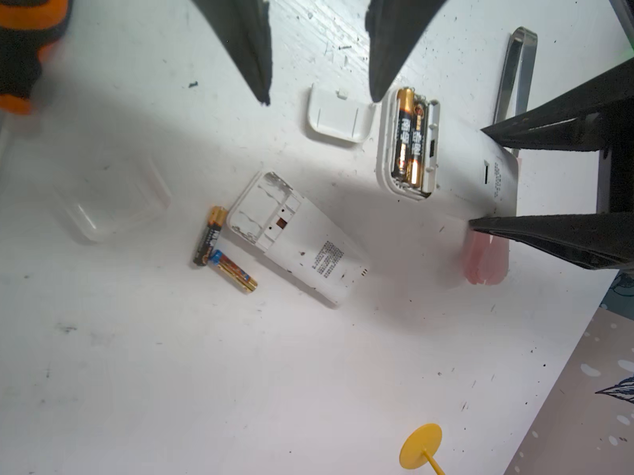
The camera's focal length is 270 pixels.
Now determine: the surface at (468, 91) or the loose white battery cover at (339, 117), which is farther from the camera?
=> the surface at (468, 91)
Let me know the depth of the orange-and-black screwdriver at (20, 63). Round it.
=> 14 cm
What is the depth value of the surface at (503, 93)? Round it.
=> 27 cm
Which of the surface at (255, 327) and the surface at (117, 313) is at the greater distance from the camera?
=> the surface at (255, 327)
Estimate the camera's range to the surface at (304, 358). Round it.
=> 27 cm
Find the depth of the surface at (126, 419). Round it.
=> 22 cm
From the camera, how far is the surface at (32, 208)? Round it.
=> 16 cm
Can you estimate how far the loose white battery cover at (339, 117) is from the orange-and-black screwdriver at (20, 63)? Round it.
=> 19 cm
